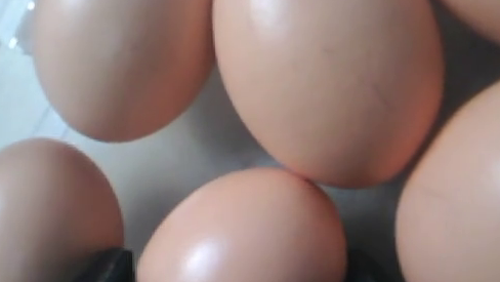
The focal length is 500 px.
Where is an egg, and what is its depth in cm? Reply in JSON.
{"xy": [123, 38], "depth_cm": 10.2}
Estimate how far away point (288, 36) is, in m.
0.089
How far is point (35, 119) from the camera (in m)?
0.171
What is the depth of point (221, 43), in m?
0.102
